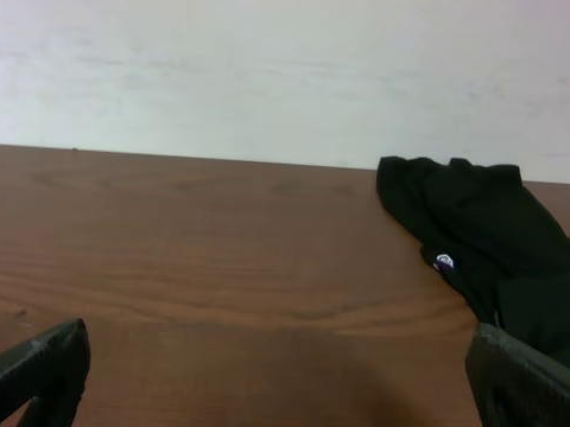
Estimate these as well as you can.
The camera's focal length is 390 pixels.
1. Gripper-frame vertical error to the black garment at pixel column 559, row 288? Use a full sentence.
The gripper's vertical error to the black garment at pixel column 559, row 288, expressed in its own frame, is 5 in down.
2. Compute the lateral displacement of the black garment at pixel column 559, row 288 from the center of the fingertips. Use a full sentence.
The lateral offset of the black garment from the gripper fingertips is 10 in to the right.
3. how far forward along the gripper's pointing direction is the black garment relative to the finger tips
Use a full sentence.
To be level with the black garment, the gripper must still advance 8 in.
